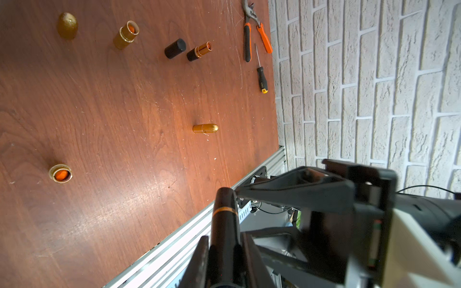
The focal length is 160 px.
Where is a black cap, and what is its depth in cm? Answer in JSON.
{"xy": [173, 50], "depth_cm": 31.4}
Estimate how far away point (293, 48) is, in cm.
66.5
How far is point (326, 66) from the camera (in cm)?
61.2
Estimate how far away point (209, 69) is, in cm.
41.7
